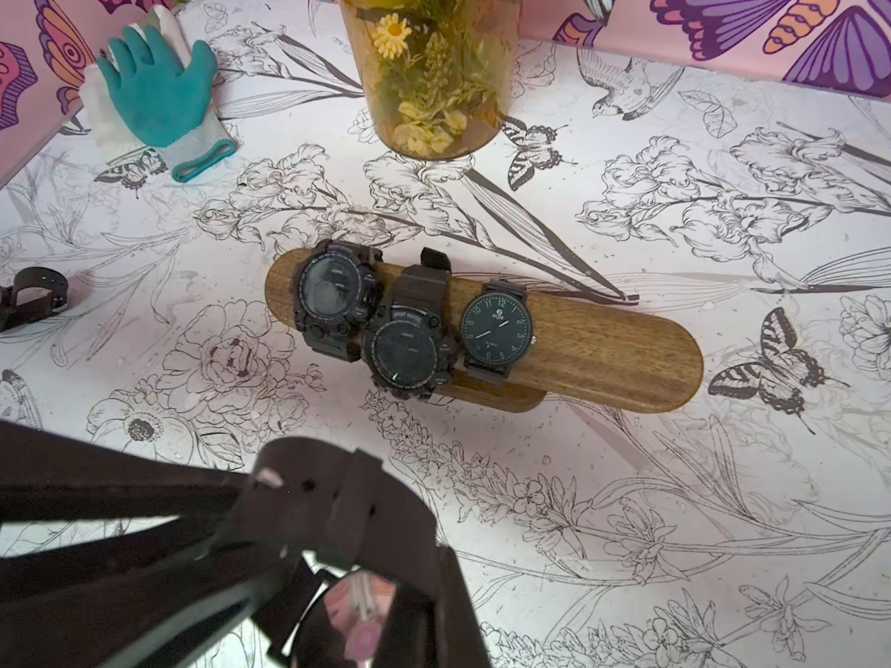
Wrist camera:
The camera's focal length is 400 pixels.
In the approach direction, what's the distance between the fingertips and the slim watch in m? Just the number. -> 0.137
how far sideways is the slim watch from the tool tip
[m] -> 0.036 right
